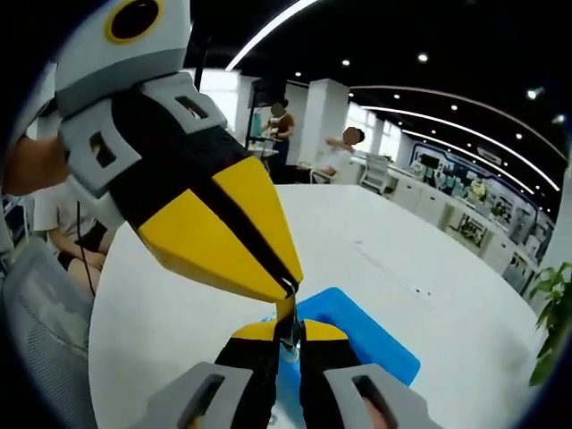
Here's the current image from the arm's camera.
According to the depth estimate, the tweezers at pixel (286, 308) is 77 millimeters from the camera.
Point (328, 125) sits 3355 millimeters from the camera.
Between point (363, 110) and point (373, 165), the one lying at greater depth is point (363, 110).
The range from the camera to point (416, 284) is 346 millimeters.
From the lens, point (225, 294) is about 272 millimeters away.
